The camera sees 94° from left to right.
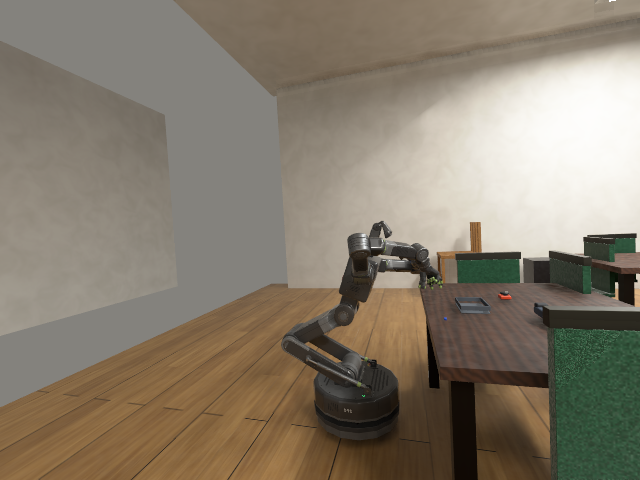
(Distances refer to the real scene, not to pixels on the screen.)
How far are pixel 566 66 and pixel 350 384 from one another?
586.5 cm

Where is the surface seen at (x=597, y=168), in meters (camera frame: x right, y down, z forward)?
(4.278, -1.102, 4.629)

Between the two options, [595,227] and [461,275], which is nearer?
[461,275]

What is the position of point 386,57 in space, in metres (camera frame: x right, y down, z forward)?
(1.122, -3.080, 5.068)

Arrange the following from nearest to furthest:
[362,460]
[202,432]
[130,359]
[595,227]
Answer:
[362,460] < [202,432] < [130,359] < [595,227]

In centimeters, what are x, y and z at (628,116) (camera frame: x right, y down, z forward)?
(461.5, -184.8, 449.2)

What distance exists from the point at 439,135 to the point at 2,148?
6519mm

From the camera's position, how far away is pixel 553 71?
4.714 metres

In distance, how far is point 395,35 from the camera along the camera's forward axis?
176.71 inches

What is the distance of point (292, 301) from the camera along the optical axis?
196.24 inches

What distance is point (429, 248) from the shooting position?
5.353 m

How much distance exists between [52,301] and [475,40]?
7.705 meters

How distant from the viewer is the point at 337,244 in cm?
580.2

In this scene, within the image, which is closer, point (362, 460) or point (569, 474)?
point (569, 474)

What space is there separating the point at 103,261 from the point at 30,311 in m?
1.280

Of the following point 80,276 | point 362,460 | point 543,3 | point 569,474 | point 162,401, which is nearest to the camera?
point 569,474

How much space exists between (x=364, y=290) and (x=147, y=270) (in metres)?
6.027

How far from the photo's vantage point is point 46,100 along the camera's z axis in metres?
4.625

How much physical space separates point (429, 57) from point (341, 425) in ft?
18.694

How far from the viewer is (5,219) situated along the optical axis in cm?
408.8

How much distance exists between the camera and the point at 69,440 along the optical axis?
1.811 m

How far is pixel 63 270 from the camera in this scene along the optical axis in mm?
4752

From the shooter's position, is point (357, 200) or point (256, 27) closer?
point (256, 27)
